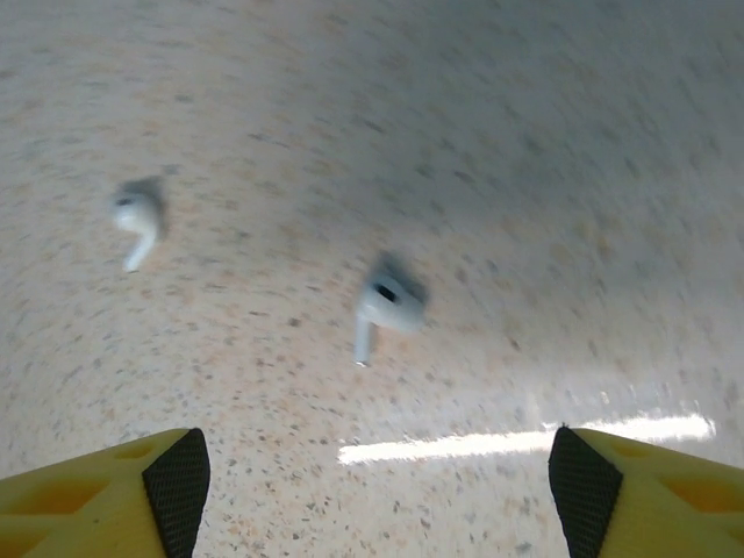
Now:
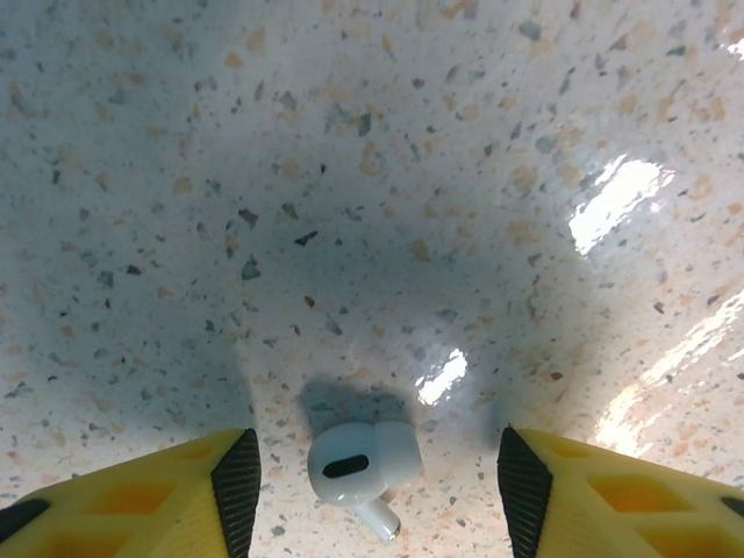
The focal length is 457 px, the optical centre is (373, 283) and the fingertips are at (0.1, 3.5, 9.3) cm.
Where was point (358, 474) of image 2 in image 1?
[385, 301]
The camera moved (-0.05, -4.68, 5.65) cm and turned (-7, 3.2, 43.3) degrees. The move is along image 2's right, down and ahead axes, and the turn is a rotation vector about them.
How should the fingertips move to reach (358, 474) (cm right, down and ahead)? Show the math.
In image 1: (385, 301)
Lens distortion: small
Without the rotation = (385, 301) rotated by (7, -3.2, -43.3) degrees = (351, 246)
Disparity in y = 246 − 474 = -228 px
Pixels from centre = 246 − 283 = -37 px
Depth = (focal length × move down − pixels from centre × move ahead) ÷ disparity = (457 × (-4.68) − (-37) × 5.65) ÷ (-228) = (-2138.76 − (-209.05)) ÷ (-228) = -1929.71 ÷ (-228) = 8.5 cm
Right of the camera = (x − centre x) × depth ÷ focal length = (358 − 373) × 8.5 ÷ 457 = -0.3 cm
Down from the camera = (y − centre y) × depth ÷ focal length = (474 − 283) × 8.5 ÷ 457 = 3.6 cm
Offset = (right, down, depth) − fingertips = (-0.3, 3.6, 8.5) − (0.1, 3.5, 9.3) = (-0.4, 0.1, -0.8) cm
Between the fingers? yes
